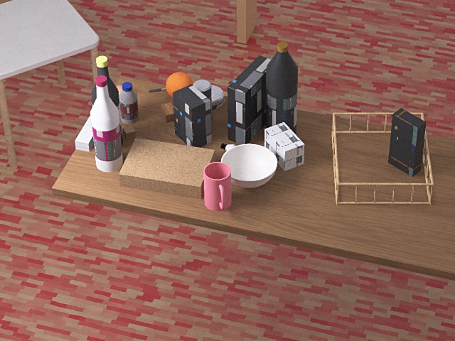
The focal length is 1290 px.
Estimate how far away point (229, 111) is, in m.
3.63
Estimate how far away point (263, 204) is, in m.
3.50
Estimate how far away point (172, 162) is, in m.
3.57
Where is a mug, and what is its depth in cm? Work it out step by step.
Pixel: (217, 186)
Opposite edges: (216, 162), (218, 210)
Apparent size = sqrt((218 - 216)^2 + (210 - 162)^2) = 48 px
Physical size ≈ 13.1 cm
Depth = focal length * physical size / apparent size = 1290 * 13.1 / 48 = 352.1 cm
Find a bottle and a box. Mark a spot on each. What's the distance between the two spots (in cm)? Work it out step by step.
Bottle: pixel (129, 104), depth ≈ 371.7 cm
Box: pixel (407, 142), depth ≈ 351.9 cm
Gap across the image ≈ 78.3 cm
Depth gap = 371.7 - 351.9 = 19.8 cm
Total distance = sqrt(gap across the image^2 + depth gap^2) = sqrt(78.3^2 + 19.8^2) = 80.8 cm
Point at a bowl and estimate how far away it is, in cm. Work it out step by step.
Pixel: (250, 165)
Opposite edges: (231, 173), (273, 153)
Apparent size = sqrt((273 - 231)^2 + (173 - 153)^2) = 47 px
Physical size ≈ 13.1 cm
Depth = focal length * physical size / apparent size = 1290 * 13.1 / 47 = 359.6 cm
